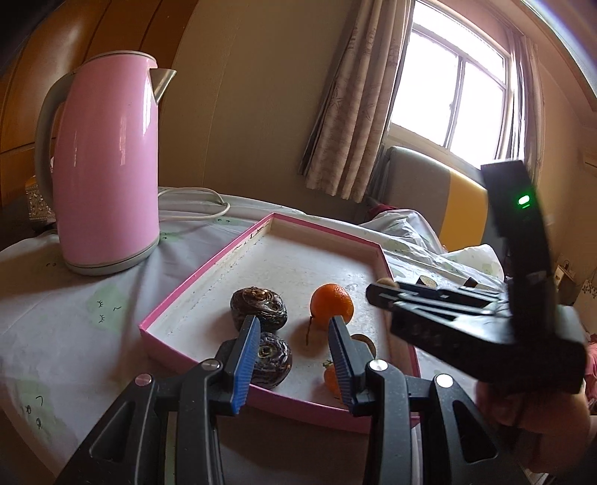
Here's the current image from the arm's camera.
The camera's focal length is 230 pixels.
Q: Is the spot at x=397, y=293 in front of the spot at x=362, y=403, as seen from the camera?
A: Nope
Q: From where the camera sits, does the spot at x=333, y=334 lie nearer than the spot at x=422, y=175?
A: Yep
Q: Give me the range from the camera to the spot at x=295, y=378. Report lengths in millimeters.
A: 148 millimeters
Q: what depth is the spot at x=320, y=72 at
Report lengths in millimeters.
A: 995 millimeters
Q: What is the distance between the spot at x=397, y=293 and the spot at x=320, y=72, measured point to point, in millimeters?
A: 1401 millimeters
